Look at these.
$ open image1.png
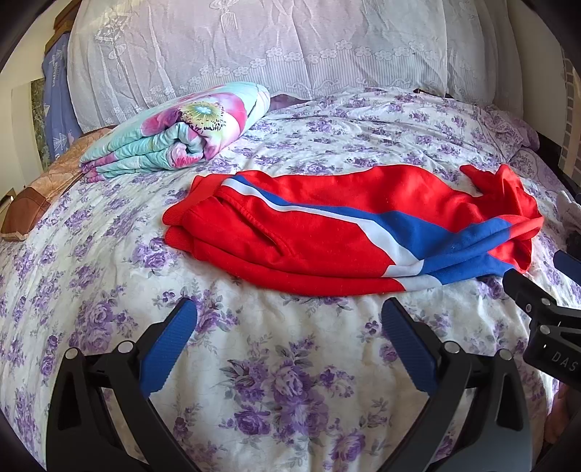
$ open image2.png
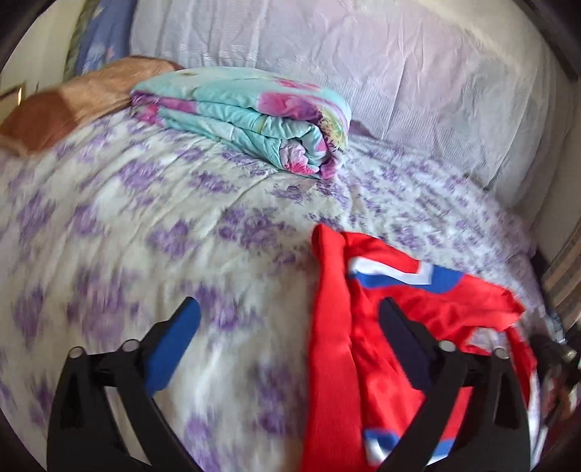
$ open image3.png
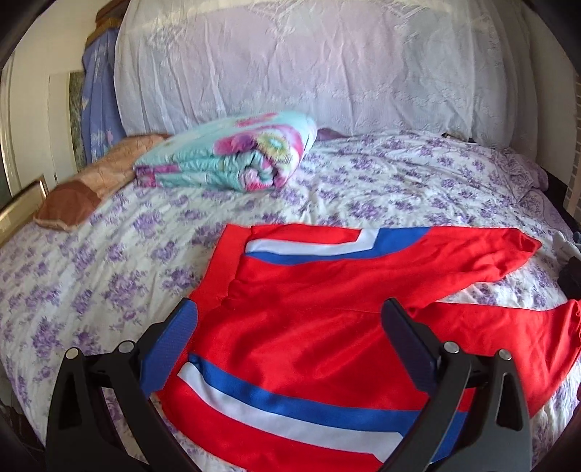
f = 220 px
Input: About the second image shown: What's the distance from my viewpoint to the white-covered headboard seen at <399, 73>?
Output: roughly 478 millimeters
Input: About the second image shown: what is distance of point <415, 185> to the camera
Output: roughly 544 millimeters
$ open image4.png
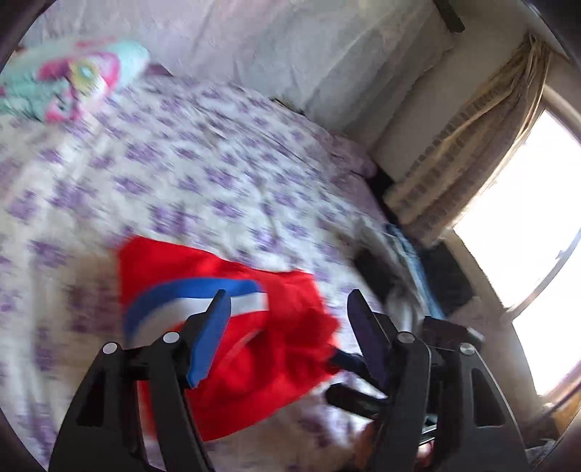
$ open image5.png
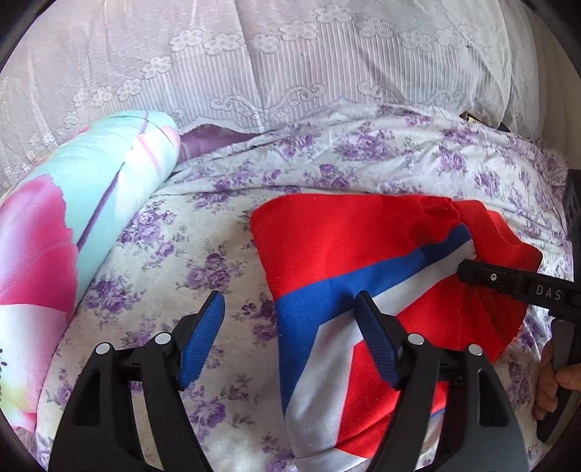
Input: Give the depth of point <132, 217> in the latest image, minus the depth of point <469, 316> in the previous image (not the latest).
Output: -428 millimeters
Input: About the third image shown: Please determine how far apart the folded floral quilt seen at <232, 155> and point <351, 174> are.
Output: roughly 311 millimeters
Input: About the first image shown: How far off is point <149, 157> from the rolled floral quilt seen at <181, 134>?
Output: roughly 89 millimeters
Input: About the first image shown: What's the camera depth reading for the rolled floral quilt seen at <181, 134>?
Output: roughly 314 millimeters
